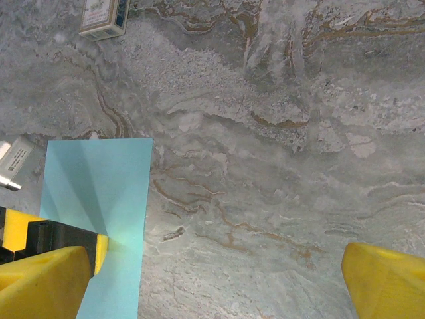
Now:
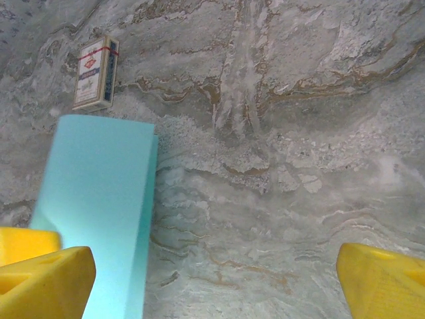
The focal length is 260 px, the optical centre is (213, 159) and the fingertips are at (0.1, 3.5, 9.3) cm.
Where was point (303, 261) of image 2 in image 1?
[335, 236]
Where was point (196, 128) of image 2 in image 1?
[223, 66]
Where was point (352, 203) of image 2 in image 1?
[413, 175]
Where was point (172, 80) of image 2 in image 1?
[199, 4]
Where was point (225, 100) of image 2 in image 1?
[263, 33]
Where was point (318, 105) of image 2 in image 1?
[389, 46]
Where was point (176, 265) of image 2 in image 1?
[183, 220]
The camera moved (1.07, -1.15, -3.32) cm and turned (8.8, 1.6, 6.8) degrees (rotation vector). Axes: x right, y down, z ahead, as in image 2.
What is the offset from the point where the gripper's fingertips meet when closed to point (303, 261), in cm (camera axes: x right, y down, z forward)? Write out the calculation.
In image 1: (335, 236)
Lens distortion: small
With the camera's turn undone = (335, 236) rotated by (-8.8, -1.6, -6.8) degrees = (344, 265)
Parallax in x = 344 - 303 = 41 px
Pixels from centre = 344 - 213 = 131 px
Depth = (focal length * move right - pixels from centre * move ahead) / parallax = (260 * 1.07 - 131 * (-3.32)) / 41 = (278.2 - (-434.92)) / 41 = 713.12 / 41 = 17.4 cm
Right of the camera = (x - centre x) * depth / focal length = (303 - 213) * 17.4 / 260 = 6.0 cm
Down from the camera = (y - centre y) * depth / focal length = (261 - 159) * 17.4 / 260 = 6.8 cm
Offset = (right, down, depth) - fingertips = (6.0, 6.8, 17.4) - (0.1, 3.5, 9.3) = (5.9, 3.3, 8.1) cm
Would the fingertips close on that exact spot? no
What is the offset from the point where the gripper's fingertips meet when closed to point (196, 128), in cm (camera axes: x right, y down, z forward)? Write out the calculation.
In image 1: (223, 66)
Lens distortion: small
With the camera's turn undone = (223, 66) rotated by (-8.8, -1.6, -6.8) degrees = (207, 109)
Parallax in y = 109 - 128 = -19 px
Pixels from centre = 109 - 159 = -50 px
Depth = (focal length * move down - pixels from centre * move ahead) / parallax = (260 * (-1.15) - (-50) * (-3.32)) / (-19) = (-299 - 166) / (-19) = -465 / (-19) = 24.5 cm
Right of the camera = (x - centre x) * depth / focal length = (196 - 213) * 24.5 / 260 = -1.6 cm
Down from the camera = (y - centre y) * depth / focal length = (128 - 159) * 24.5 / 260 = -2.9 cm
Offset = (right, down, depth) - fingertips = (-1.6, -2.9, 24.5) - (0.1, 3.5, 9.3) = (-1.7, -6.4, 15.2) cm
Would the fingertips close on that exact spot? no
